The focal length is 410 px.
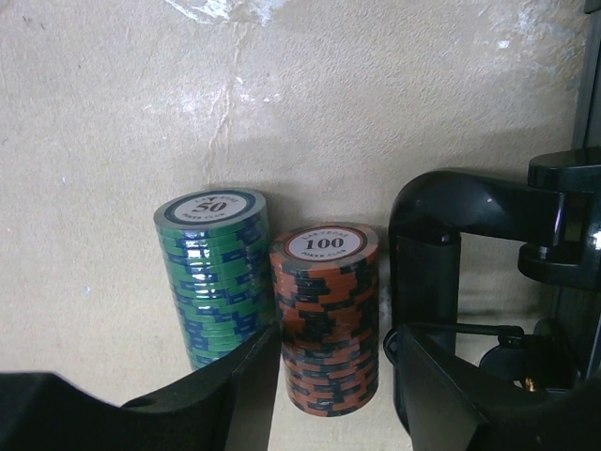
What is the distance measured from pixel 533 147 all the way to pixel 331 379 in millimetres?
110

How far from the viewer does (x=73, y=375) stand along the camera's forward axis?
0.250 m

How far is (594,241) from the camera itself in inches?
3.83

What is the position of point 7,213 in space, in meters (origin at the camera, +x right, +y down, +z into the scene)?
(-0.139, -0.006, 0.210)

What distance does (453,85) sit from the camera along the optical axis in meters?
0.134

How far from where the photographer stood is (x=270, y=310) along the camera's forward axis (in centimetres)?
15.9

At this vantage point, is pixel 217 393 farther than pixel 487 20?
No

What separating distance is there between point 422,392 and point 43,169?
0.608 feet

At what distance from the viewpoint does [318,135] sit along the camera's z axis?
0.505ft

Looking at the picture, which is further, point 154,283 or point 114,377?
point 114,377

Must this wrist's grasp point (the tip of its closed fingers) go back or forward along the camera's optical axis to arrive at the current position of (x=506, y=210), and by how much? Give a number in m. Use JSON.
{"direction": "back", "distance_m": 0.032}

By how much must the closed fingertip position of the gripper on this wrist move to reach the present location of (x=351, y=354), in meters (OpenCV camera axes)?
(0.005, 0.009, 0.001)

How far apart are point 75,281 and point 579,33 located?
240 mm

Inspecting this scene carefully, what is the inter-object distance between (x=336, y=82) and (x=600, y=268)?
0.101 meters

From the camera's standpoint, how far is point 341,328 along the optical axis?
141 mm

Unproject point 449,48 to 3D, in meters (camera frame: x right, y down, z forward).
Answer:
(0.049, -0.059, 0.130)

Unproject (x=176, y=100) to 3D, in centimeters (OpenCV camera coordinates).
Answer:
(-4.7, -4.8, 16.4)

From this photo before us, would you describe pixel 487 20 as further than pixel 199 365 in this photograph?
No

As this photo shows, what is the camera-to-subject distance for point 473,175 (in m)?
0.119

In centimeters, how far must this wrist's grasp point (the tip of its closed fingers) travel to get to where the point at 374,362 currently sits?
2.4

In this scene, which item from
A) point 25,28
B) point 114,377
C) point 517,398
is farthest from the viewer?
point 114,377

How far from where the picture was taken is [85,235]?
0.203 m

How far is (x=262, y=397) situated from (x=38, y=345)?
0.641ft

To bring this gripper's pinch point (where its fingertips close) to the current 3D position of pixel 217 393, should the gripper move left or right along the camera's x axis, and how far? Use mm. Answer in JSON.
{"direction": "left", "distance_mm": 30}

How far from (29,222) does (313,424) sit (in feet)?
0.571

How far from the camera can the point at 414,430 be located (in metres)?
0.105

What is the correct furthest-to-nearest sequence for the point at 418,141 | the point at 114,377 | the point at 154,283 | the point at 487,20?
the point at 114,377
the point at 154,283
the point at 418,141
the point at 487,20
